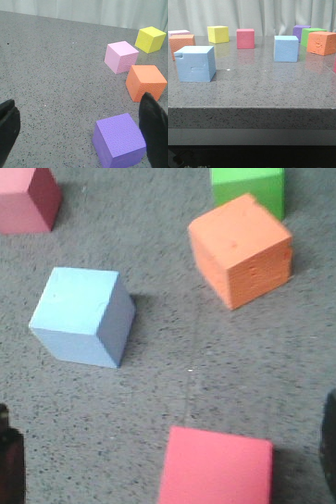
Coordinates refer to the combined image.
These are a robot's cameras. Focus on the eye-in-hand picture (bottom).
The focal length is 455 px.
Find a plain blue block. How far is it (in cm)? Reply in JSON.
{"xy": [83, 317], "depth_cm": 35.3}
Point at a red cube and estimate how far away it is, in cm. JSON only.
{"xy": [215, 485], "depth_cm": 26.5}
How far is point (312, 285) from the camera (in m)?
0.395
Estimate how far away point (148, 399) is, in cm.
36.7
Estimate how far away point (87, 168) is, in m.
0.545
